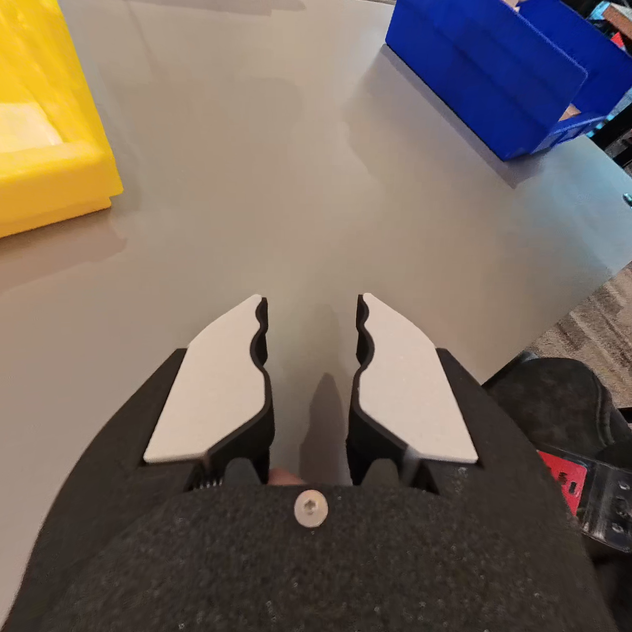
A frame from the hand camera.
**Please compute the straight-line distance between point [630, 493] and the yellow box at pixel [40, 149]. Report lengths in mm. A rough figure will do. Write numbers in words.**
Four hundred twenty-one millimetres.

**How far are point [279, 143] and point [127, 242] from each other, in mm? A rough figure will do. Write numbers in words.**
One hundred sixty-five millimetres.

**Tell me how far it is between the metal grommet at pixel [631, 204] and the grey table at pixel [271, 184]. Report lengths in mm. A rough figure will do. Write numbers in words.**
Five hundred sixty-three millimetres.

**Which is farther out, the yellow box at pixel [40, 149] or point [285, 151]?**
Point [285, 151].

